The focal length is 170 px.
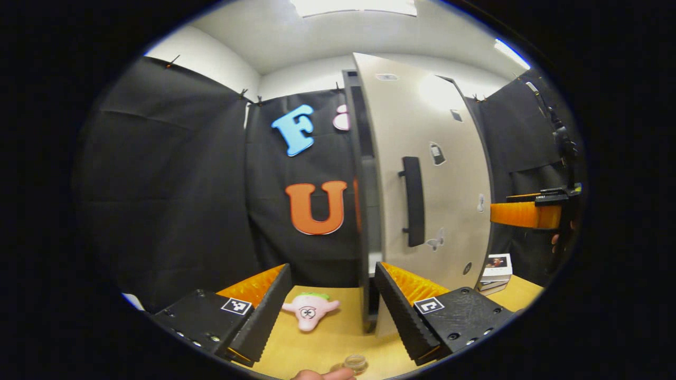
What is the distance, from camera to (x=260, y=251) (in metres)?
0.822

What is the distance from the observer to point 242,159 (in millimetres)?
816

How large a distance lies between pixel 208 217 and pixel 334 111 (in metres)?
0.932

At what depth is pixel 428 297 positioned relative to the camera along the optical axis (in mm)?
76

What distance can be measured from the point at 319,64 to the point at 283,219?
6.066ft

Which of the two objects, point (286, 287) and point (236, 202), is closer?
point (286, 287)

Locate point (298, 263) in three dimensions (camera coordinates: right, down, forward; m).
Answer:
(-0.204, 0.425, 0.801)

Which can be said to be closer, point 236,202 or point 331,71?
point 236,202

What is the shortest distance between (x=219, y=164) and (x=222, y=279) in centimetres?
64.1

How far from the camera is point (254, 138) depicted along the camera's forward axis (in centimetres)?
87.7

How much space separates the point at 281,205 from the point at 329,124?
1.862 feet

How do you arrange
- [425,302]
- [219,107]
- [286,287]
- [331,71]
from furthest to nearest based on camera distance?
[331,71] → [219,107] → [286,287] → [425,302]

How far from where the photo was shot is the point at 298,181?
2.751 feet

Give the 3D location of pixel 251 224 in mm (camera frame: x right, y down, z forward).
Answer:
(-467, 203, 827)

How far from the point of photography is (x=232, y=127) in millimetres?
750

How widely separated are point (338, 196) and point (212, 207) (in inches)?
23.91

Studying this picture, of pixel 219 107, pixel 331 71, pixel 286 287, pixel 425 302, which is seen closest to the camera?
pixel 425 302

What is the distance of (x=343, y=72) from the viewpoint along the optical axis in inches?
14.68

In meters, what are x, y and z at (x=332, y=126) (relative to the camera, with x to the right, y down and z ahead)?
(-0.022, -0.412, 0.878)

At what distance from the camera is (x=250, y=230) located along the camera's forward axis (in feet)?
2.642

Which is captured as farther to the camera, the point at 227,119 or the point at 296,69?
the point at 296,69

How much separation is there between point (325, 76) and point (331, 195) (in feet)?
4.766

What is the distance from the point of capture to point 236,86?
1185 millimetres
